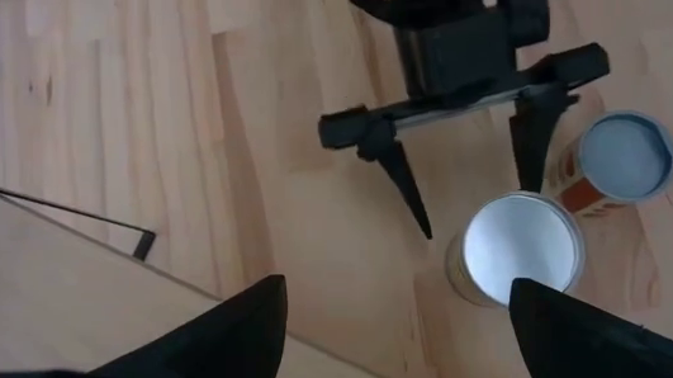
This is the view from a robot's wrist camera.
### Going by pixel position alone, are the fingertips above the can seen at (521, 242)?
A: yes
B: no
B

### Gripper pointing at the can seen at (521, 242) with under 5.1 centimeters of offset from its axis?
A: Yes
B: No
B

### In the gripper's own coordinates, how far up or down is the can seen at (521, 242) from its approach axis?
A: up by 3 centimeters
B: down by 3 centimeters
B

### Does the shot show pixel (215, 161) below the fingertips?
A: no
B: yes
A

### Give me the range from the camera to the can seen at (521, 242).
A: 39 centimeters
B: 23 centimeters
B

